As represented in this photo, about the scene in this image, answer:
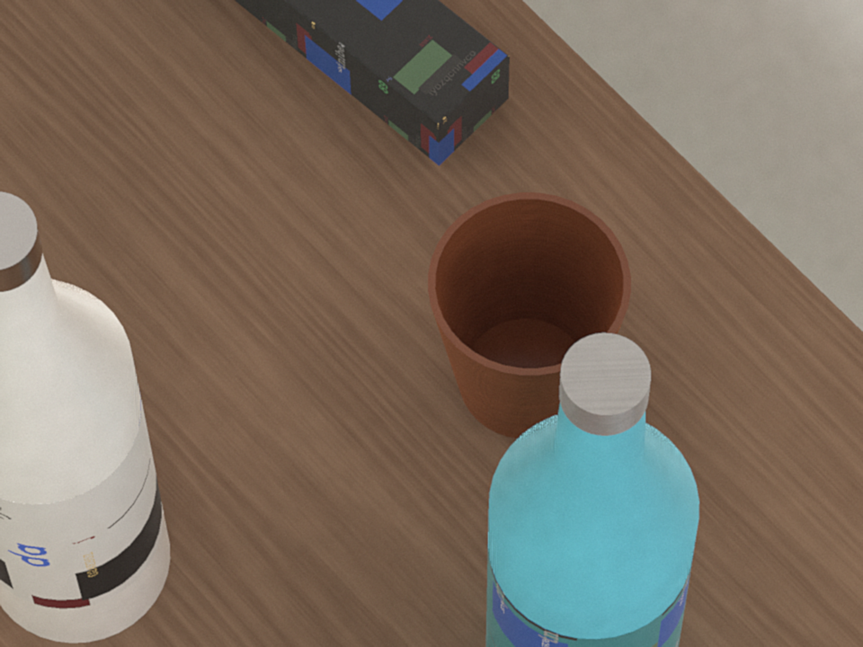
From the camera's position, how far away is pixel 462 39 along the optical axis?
5.055 feet

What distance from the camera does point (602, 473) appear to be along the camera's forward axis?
122.3 centimetres

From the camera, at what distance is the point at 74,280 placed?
5.041ft

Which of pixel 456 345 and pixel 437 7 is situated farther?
pixel 437 7

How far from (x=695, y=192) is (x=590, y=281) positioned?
0.100 meters

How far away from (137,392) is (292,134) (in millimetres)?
264

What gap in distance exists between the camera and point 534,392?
1.437 metres

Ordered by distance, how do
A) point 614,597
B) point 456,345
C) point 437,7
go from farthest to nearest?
1. point 437,7
2. point 456,345
3. point 614,597

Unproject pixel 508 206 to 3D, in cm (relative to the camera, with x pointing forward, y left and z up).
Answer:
(145.1, -3.1, 4.8)

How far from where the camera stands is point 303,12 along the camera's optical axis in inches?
60.91

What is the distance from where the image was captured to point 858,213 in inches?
70.59

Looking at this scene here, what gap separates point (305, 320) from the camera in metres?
1.528

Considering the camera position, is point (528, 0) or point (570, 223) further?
point (528, 0)

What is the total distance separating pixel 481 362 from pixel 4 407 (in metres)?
0.222

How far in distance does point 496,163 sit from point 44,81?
204mm

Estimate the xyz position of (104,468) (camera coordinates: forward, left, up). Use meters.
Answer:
(1.327, 0.121, -0.054)

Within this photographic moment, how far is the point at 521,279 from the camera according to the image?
149.8 cm
